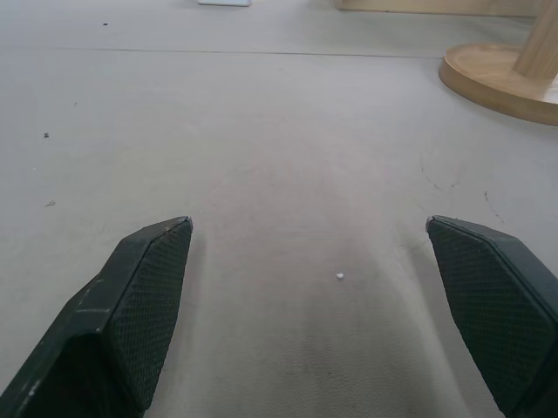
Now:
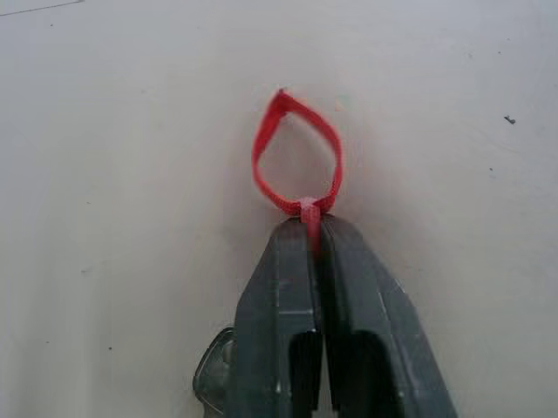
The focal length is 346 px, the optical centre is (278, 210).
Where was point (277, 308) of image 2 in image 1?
on the gripper
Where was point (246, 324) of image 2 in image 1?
on the gripper
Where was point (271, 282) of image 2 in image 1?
on the gripper
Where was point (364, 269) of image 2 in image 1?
on the gripper
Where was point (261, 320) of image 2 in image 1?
on the gripper
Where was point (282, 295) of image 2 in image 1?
on the gripper
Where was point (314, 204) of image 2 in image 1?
out of view
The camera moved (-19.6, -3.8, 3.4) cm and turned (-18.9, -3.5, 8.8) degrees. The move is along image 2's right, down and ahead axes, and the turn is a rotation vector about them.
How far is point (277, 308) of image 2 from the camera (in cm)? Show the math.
Same point in image 1: it moves with the camera, so can't triangulate
Depth by eye ~ 6.1 cm
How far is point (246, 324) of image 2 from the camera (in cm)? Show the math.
Same point in image 1: it moves with the camera, so can't triangulate
Depth by eye ~ 6.1 cm
